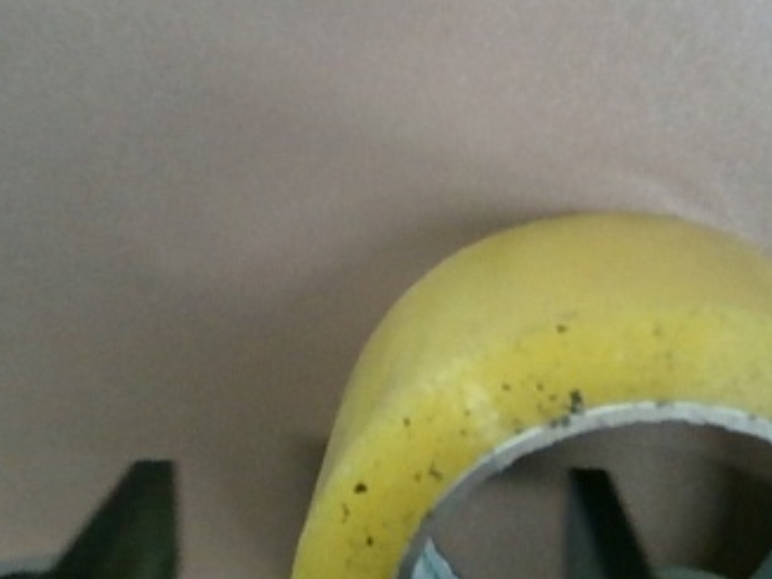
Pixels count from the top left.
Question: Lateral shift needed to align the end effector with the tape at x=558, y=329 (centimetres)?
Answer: Probably 2.8 centimetres to the right.

